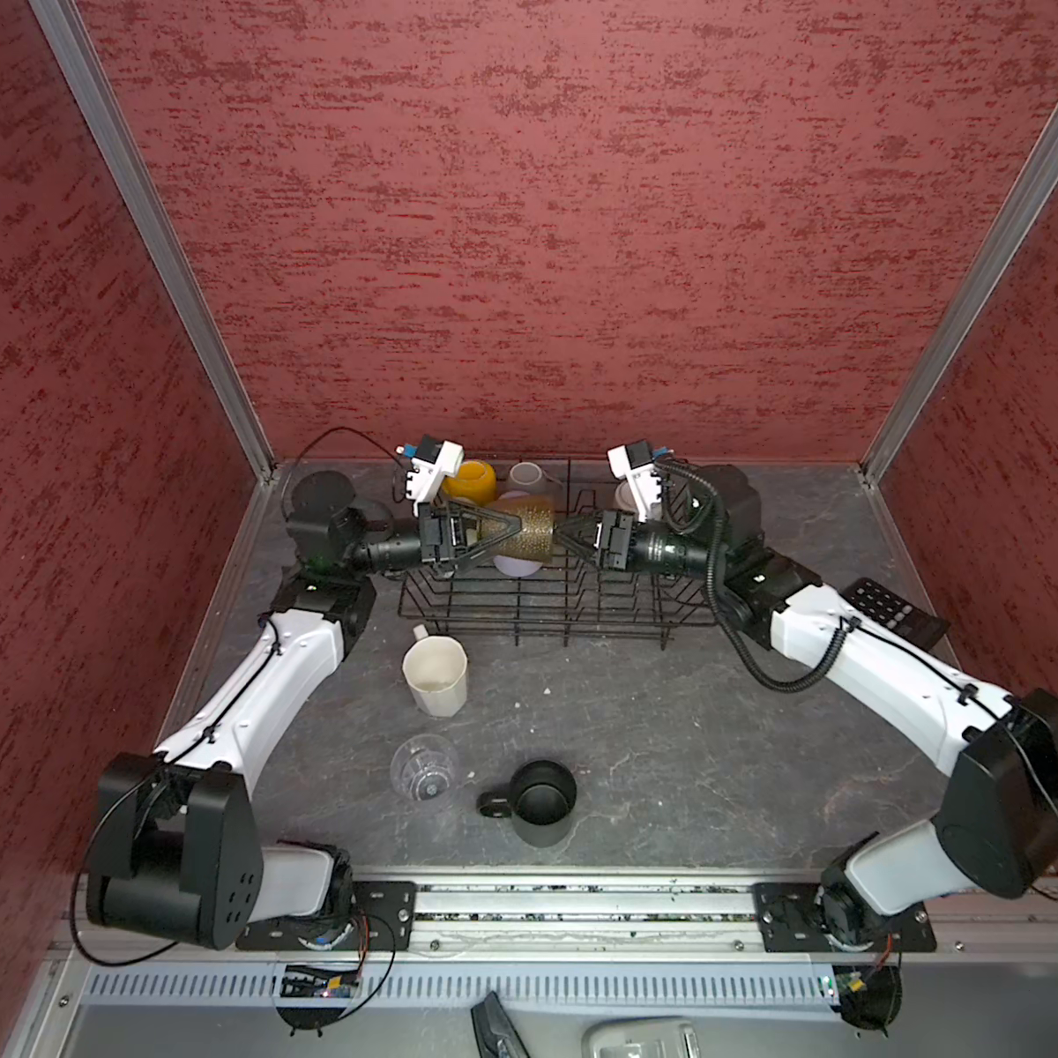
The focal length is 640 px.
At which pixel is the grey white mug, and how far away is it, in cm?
(528, 473), 105.1 cm
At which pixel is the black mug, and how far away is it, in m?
(540, 800), 0.834 m
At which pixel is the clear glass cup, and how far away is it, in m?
(424, 768), 0.862 m
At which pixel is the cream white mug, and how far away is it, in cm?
(435, 667), 90.2 cm
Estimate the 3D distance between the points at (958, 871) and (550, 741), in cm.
51.2
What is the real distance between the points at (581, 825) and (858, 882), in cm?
32.5
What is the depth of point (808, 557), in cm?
110.8
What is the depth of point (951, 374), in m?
1.06
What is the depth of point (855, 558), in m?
1.10
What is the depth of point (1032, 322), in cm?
89.0
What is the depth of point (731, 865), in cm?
79.8
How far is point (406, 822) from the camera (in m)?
0.82
